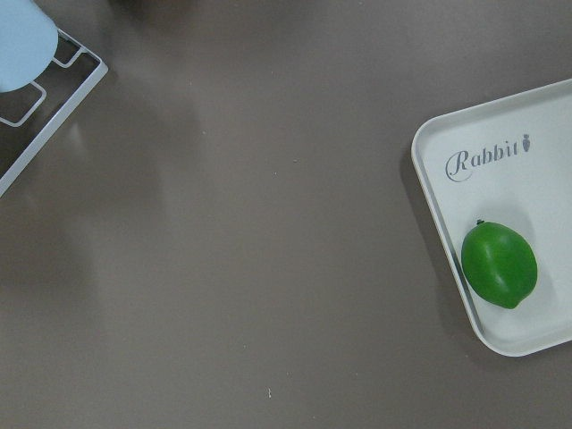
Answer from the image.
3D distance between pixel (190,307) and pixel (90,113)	8.3in
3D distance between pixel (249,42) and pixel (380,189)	7.6in
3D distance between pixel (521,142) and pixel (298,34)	9.3in
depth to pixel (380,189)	15.1in
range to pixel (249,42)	16.1in
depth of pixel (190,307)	14.4in
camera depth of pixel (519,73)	15.9in
